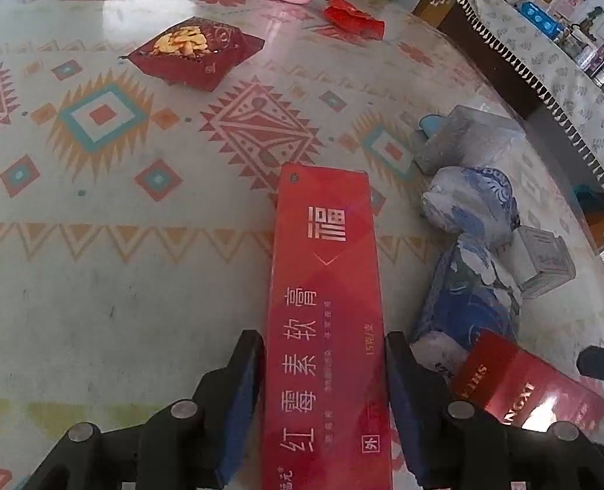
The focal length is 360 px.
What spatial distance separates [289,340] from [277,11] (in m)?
0.340

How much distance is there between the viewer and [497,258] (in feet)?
0.620

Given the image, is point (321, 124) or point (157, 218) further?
point (321, 124)

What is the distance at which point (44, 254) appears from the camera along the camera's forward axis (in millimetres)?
117

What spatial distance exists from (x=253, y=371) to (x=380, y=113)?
0.225 metres

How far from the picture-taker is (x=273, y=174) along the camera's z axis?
0.184 meters

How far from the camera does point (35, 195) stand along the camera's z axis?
0.127m

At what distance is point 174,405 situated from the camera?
0.078m

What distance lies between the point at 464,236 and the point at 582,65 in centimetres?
123.7

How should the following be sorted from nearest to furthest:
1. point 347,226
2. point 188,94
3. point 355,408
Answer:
point 355,408 < point 347,226 < point 188,94

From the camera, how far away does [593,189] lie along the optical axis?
107.3 cm

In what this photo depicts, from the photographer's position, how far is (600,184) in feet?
2.635

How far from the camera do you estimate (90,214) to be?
134mm

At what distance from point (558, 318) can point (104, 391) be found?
0.286 metres

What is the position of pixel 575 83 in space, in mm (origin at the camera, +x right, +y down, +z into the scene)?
(893, -545, 837)

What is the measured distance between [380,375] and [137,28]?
0.926 ft

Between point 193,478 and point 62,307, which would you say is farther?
point 62,307

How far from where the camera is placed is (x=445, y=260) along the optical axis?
174mm

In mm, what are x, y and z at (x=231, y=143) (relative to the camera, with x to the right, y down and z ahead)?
(-38, -55, 186)

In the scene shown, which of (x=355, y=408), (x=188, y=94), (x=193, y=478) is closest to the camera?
(x=193, y=478)

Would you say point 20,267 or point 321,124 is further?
point 321,124

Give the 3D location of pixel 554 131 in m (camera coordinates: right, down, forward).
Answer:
(1.210, -0.556, 1.355)

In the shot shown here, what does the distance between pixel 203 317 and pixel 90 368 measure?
4.8 cm
